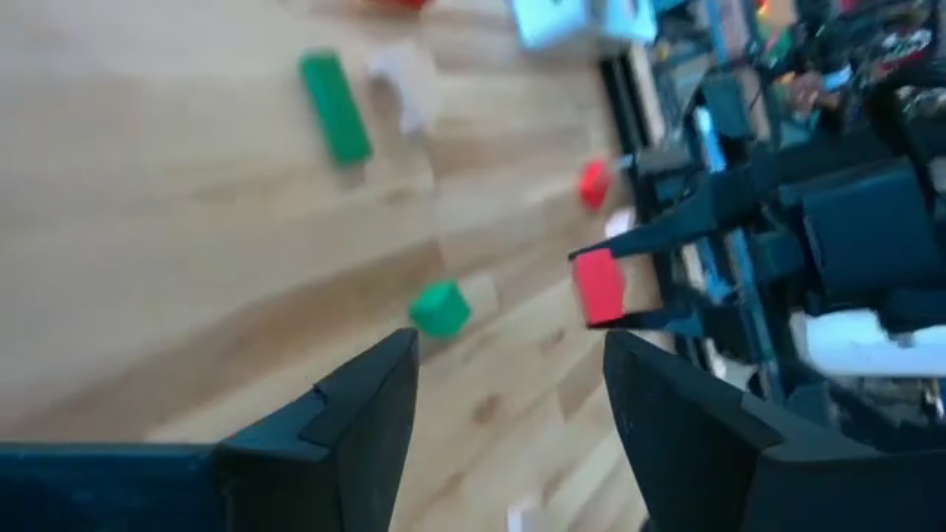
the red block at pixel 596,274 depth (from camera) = 23.4 cm.
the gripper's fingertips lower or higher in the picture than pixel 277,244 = Lower.
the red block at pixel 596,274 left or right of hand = Right.
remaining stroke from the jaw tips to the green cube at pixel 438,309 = 22.0 cm.
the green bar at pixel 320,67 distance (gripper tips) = 28.6 cm.
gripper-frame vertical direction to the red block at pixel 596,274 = Down.
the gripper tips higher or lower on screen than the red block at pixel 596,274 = Lower.
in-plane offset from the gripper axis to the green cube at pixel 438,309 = Left 3.8 cm, down 9.0 cm.
